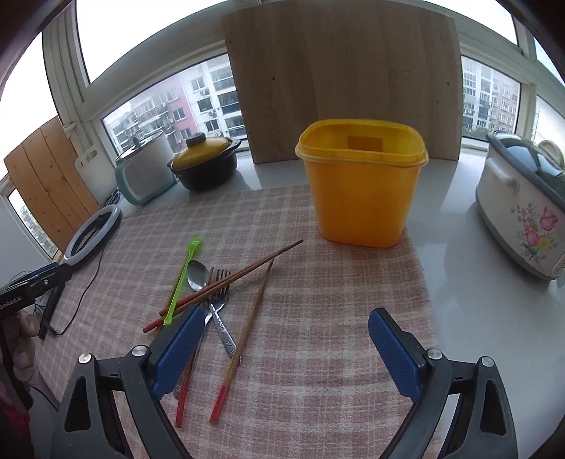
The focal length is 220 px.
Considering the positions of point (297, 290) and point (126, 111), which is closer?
point (297, 290)

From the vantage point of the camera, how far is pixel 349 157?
0.18 metres

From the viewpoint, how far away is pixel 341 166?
7.72 inches

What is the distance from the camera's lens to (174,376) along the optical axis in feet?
0.23

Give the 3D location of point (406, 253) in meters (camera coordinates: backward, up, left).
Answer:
(-0.261, -0.012, -0.166)

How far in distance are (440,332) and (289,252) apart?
0.737ft

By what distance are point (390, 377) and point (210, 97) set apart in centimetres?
73.2

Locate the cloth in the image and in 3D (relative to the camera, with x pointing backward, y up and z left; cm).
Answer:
[318,335], at (-21.7, -9.8, -3.7)

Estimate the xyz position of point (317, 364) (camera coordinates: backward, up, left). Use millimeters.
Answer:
(-195, -121, -34)

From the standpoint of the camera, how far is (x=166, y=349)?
7.1 centimetres

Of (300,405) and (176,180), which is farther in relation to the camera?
(176,180)

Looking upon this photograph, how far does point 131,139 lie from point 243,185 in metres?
0.56

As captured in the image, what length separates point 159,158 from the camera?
48.3 cm

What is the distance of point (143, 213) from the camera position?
0.47 meters

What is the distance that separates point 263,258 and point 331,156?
0.494 ft

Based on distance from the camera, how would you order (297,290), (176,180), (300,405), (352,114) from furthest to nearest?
(176,180), (352,114), (297,290), (300,405)

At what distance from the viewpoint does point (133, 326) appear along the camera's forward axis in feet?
0.85

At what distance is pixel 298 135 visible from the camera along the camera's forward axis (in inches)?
17.91
